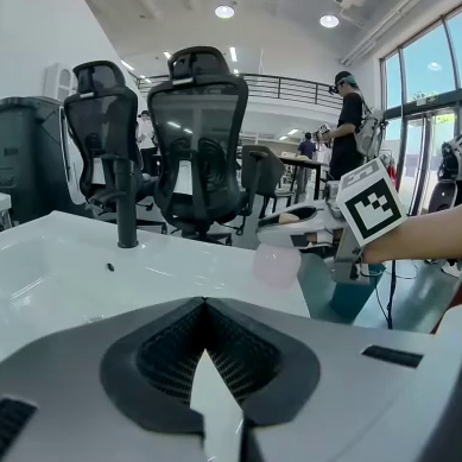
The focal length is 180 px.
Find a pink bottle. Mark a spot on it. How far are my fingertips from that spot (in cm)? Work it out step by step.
Where the fingertips would meet: at (221, 291), depth ≈ 11.0 cm
Pink bottle: at (277, 263), depth ≈ 25.6 cm
Ahead = object depth - fingertip depth = 25.6 - 11.0 = 14.6 cm
Right of the fingertips ≈ 9.5 cm
Down from the fingertips ≈ 2.9 cm
Straight-line distance = √(ahead² + right² + down²) = √(14.6² + 9.5² + 2.9²) = 17.7 cm
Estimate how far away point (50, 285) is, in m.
0.240
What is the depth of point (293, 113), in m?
5.063
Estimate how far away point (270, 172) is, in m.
1.367
